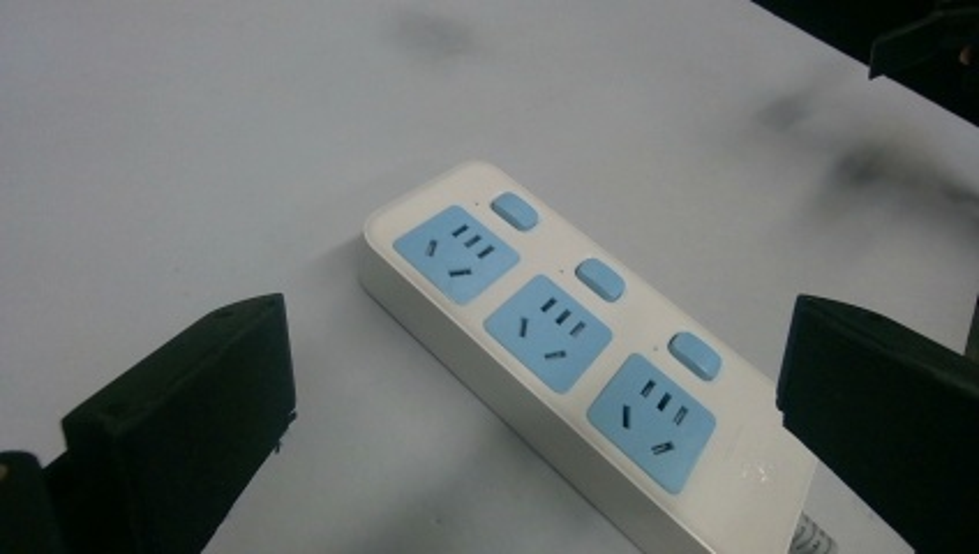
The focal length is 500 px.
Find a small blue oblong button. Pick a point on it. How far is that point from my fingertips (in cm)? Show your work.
Where the fingertips would meet: pixel (532, 310), depth ≈ 11.4 cm
Small blue oblong button: pixel (599, 280), depth ≈ 18.7 cm
Forward = object depth - fingertip depth = 18.7 - 11.4 = 7.3 cm
Right of the fingertips ≈ 3.1 cm
Down from the fingertips ≈ -0.6 cm
Total distance = √(forward² + right² + down²) = √(7.3² + 3.1² + (-0.6)²) = 8.0 cm
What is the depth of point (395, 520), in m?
0.149
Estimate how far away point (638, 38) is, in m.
0.395
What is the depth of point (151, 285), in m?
0.174
